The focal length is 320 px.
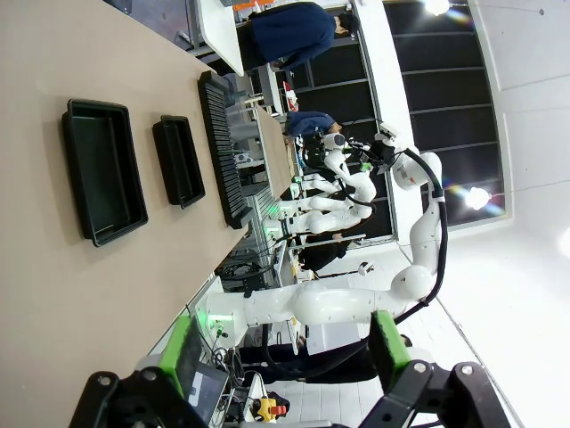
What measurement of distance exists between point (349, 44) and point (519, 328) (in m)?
4.605

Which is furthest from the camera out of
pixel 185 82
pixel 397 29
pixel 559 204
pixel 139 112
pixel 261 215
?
pixel 397 29

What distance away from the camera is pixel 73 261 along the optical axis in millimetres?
333

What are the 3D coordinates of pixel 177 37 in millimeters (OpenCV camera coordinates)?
(-1075, -1819, 2747)

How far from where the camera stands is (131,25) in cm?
50.2

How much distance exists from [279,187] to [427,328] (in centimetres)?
239.8

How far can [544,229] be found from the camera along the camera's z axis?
141.02 inches

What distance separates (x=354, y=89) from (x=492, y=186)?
112.48 inches

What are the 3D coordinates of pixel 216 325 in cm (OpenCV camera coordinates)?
(-21.6, 34.0, 96.9)

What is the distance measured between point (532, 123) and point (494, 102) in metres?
0.974

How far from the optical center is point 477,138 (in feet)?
14.822

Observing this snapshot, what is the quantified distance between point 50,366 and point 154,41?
25.76 inches

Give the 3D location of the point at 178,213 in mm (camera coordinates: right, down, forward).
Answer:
(-224, -11, 653)

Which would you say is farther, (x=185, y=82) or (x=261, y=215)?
(x=261, y=215)

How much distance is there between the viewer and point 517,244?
12.879 ft

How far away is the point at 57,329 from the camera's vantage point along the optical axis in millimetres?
281

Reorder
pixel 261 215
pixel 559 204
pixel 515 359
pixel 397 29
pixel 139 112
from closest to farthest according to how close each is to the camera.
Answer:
pixel 139 112, pixel 261 215, pixel 515 359, pixel 559 204, pixel 397 29

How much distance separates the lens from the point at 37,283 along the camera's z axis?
0.268 metres

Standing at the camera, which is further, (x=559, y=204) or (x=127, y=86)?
(x=559, y=204)

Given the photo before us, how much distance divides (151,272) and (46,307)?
24.1 centimetres

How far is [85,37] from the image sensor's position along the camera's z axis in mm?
368

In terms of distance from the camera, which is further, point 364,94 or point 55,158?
point 364,94

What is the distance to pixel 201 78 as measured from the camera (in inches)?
34.31
